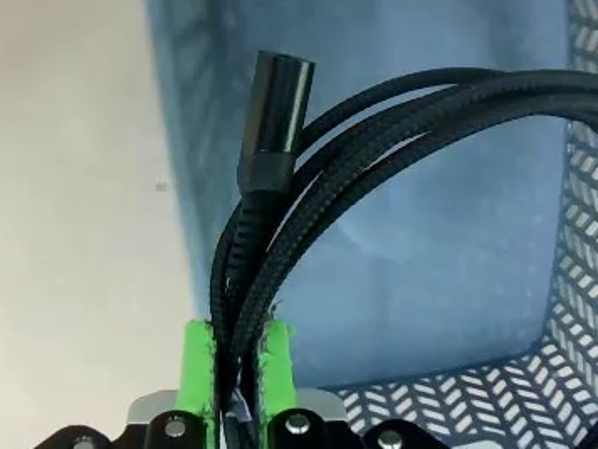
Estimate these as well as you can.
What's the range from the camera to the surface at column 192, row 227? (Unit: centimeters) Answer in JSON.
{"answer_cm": 21}
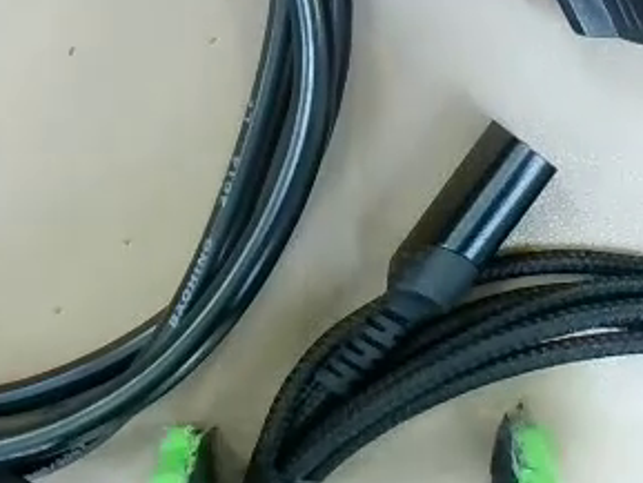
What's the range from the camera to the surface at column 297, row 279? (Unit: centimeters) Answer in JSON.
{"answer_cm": 15}
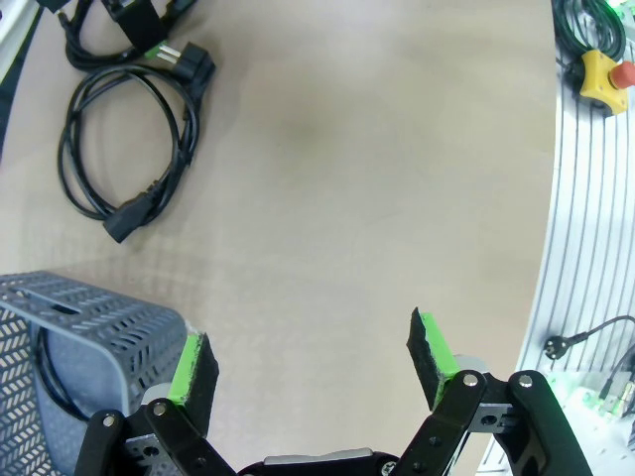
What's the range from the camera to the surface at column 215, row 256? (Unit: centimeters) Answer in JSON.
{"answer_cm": 30}
